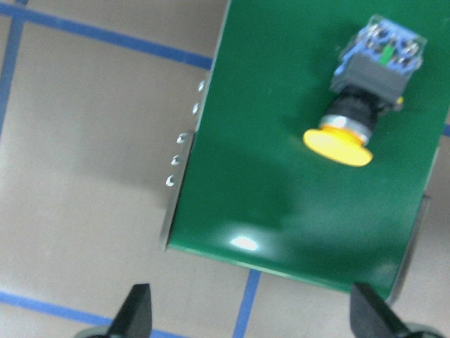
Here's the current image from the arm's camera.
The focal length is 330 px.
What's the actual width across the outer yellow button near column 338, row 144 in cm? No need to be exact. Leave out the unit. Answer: 2
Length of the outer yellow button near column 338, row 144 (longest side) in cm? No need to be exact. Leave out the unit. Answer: 4
